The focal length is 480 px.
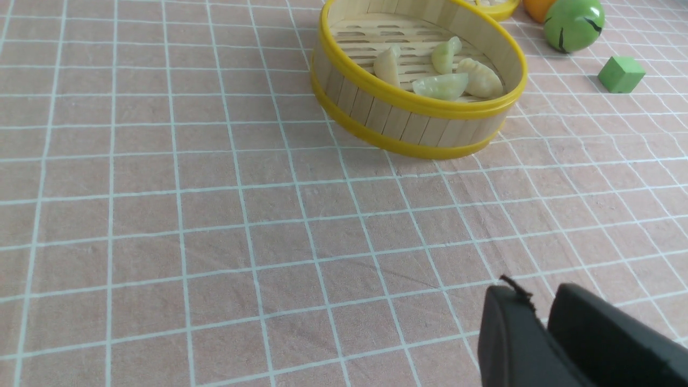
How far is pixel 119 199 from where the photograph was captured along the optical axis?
0.373 m

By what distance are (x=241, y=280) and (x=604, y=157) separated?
45.8cm

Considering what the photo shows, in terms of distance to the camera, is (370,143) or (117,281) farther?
(370,143)

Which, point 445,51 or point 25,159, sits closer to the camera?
point 25,159

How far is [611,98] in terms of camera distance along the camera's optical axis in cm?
67.0

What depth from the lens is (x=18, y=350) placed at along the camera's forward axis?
28.7 cm

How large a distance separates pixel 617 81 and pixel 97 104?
0.634 meters

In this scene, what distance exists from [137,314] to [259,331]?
80 mm

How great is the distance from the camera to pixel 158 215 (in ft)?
1.221

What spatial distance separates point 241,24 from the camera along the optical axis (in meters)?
0.574

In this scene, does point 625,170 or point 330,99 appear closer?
point 330,99

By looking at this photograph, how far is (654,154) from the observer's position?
1.989 ft

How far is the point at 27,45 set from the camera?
45.8 centimetres

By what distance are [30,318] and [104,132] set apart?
17.2 centimetres

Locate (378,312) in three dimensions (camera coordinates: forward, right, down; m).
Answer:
(0.365, 0.023, 0.084)

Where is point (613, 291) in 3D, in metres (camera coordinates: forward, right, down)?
(0.444, 0.242, 0.084)

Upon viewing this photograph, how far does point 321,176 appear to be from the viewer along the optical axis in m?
0.443
